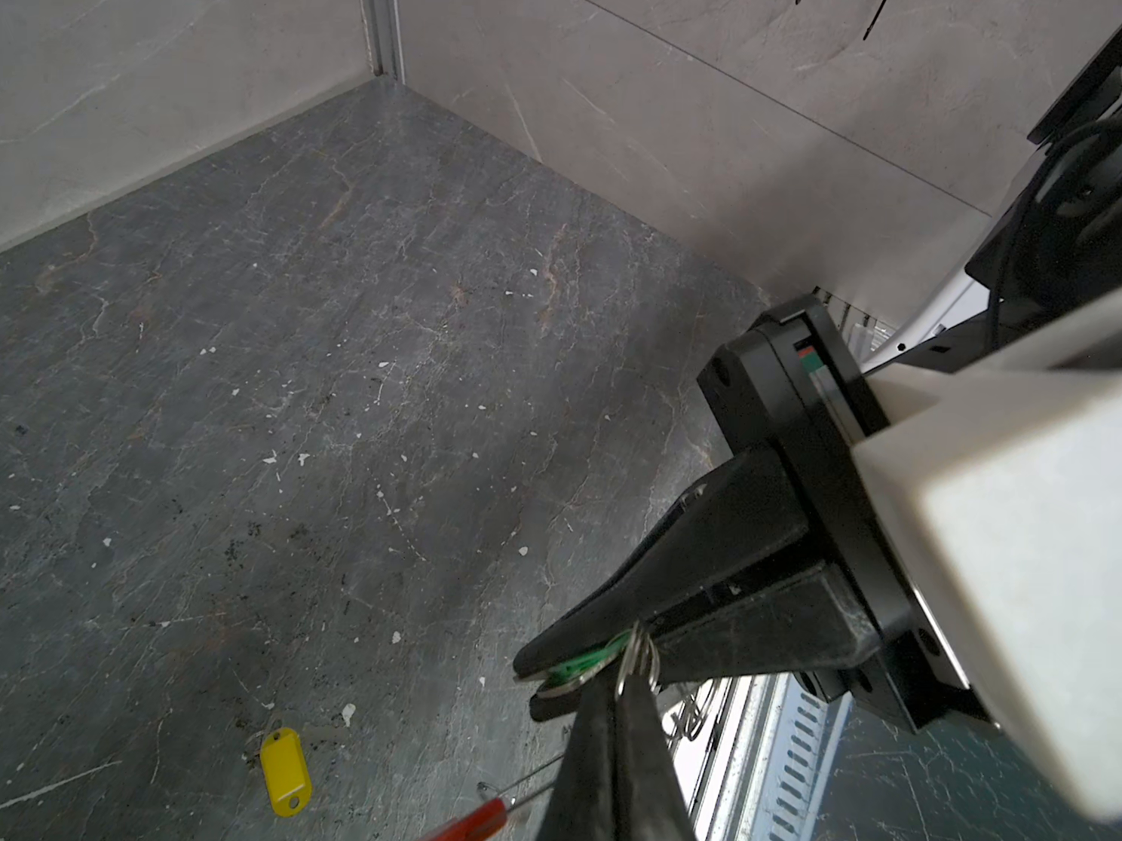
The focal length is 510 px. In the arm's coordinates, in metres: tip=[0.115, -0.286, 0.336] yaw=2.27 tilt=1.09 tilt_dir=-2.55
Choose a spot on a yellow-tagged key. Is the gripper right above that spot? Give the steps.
Yellow-tagged key: at (283, 763)
Spot straight below the gripper: (613, 713)
Offset right in the picture ≈ -0.151 m
Offset up in the picture ≈ 0.008 m, ignoring height (the point only appears below the landing spot because of the viewpoint)
Picture right, in the arm's axes = (cos(yaw), sin(yaw)) = (cos(2.27), sin(2.27)) = (-0.644, 0.765)
Picture up, in the arm's axes = (-sin(yaw), cos(yaw)) = (-0.765, -0.644)
Move = offset right × picture right + offset up × picture up = -0.151 × (-0.644, 0.765) + 0.008 × (-0.765, -0.644) = (0.091, -0.121) m
Goal = tip + move = (0.115, -0.286) + (0.091, -0.121) = (0.206, -0.407) m
Length of the move = √(0.091² + (-0.121)²) = 0.151 m
Lined up (within 0.02 m)? 0.151 ≥ 0.02, so no
